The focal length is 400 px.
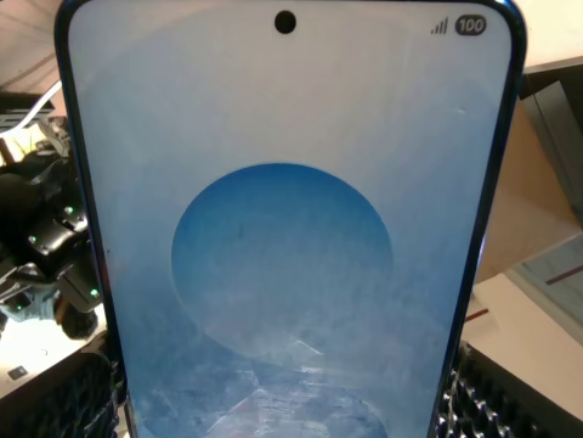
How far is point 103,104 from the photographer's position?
0.221 ft

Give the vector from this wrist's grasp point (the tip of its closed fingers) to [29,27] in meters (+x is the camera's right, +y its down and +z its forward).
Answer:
(-0.267, -0.231, 0.303)

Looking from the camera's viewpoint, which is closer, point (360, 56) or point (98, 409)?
point (360, 56)

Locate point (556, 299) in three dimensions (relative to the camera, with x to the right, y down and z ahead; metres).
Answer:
(1.915, 0.583, 2.848)

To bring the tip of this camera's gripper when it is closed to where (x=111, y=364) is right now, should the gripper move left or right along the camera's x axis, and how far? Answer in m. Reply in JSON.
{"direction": "left", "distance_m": 0.040}

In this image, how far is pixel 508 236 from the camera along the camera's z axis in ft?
3.041

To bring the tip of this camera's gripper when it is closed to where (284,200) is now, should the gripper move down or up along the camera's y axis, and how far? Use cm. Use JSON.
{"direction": "up", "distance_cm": 3.7}

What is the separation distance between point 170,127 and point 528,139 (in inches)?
38.66

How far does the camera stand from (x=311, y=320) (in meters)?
0.084

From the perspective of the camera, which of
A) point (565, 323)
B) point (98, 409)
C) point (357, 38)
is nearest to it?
point (357, 38)

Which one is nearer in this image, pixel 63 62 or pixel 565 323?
pixel 63 62

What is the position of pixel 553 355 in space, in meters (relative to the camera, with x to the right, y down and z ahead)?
(1.737, 0.908, 2.616)

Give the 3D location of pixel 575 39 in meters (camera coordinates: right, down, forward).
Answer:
(0.445, -0.281, 0.619)

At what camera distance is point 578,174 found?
2.966 feet

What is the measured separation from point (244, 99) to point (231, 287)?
1.47 inches

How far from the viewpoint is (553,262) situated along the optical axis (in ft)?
9.446

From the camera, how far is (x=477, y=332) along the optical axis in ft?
9.825

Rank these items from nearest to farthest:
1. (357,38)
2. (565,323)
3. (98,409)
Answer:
1. (357,38)
2. (98,409)
3. (565,323)

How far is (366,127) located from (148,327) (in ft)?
0.201

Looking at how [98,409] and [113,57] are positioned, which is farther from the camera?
[98,409]

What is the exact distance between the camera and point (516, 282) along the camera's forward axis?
311.3 centimetres

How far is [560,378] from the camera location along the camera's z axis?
2.470 metres

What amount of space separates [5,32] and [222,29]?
1.470 feet

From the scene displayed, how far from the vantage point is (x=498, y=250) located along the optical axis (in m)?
0.936

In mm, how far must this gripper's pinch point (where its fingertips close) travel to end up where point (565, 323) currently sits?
3280

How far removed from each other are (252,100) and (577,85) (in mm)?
948

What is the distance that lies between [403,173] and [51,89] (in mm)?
628
